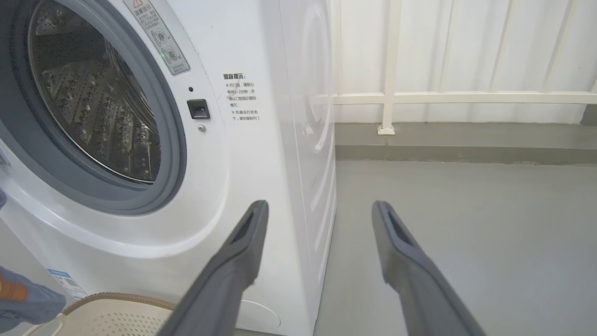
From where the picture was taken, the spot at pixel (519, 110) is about 1.031 metres away.
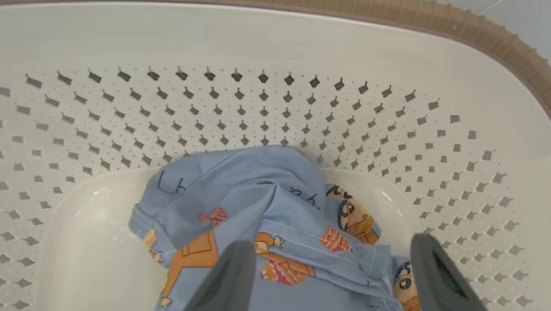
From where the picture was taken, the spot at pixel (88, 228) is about 0.273 metres away.
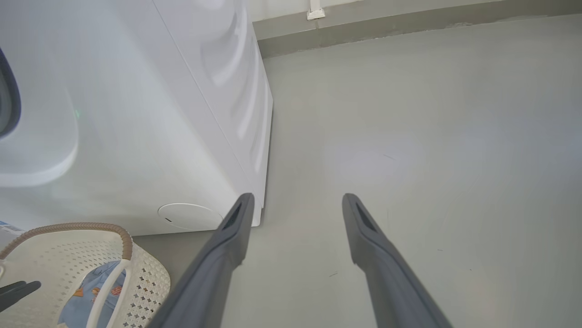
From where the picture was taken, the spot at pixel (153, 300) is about 0.338 metres away.
